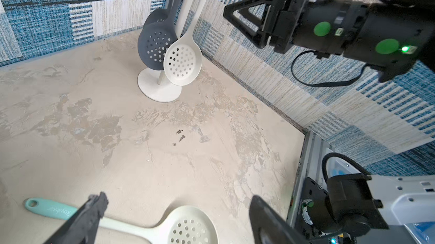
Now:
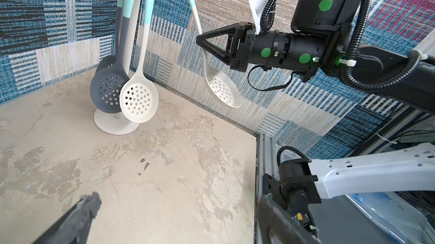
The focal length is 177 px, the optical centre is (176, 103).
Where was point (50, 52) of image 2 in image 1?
[104, 6]
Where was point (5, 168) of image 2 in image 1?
[60, 111]
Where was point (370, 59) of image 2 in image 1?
moved
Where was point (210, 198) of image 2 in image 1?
[241, 186]
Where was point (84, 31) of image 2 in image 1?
out of view
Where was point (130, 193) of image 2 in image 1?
[164, 160]
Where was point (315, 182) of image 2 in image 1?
[380, 210]
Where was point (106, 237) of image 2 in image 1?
[138, 194]
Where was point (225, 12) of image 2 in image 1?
out of view
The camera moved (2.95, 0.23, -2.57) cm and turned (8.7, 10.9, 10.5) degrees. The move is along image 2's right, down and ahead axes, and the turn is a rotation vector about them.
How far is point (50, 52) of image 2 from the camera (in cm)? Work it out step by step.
Same point in image 1: (104, 6)
Lens distortion: small, but non-square pixels can throw off triangulation
Depth by eye ~ 57.9 cm
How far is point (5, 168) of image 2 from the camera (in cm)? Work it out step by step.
Same point in image 1: (60, 111)
Lens distortion: small
Corrected for the turn = (60, 111) rotated by (-8.7, -10.9, -10.5) degrees = (7, 171)
Disparity in y = 171 - 168 = 3 px, too small to triangulate
Depth by eye ~ 36.2 cm
